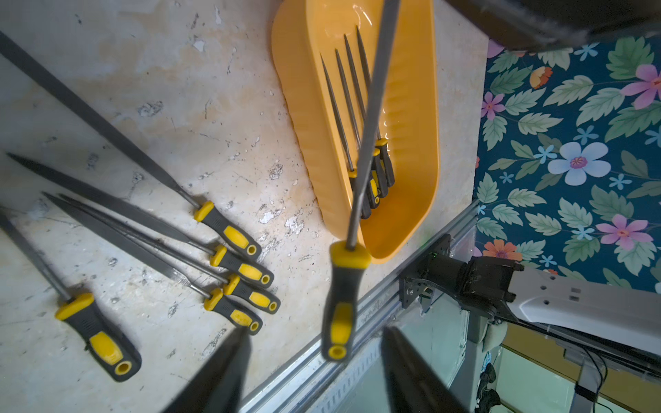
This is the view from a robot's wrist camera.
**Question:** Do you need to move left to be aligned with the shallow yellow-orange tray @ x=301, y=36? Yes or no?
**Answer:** yes

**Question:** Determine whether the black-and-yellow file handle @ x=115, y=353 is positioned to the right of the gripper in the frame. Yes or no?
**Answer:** no

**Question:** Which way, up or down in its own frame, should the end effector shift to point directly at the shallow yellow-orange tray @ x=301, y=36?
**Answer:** up

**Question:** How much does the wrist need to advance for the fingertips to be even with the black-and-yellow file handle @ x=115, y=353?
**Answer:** approximately 2.9 cm

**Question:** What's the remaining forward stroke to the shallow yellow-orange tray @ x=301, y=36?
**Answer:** approximately 11.7 cm

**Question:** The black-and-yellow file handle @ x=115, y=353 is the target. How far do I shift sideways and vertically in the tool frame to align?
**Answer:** left: 13.1 cm; down: 5.6 cm

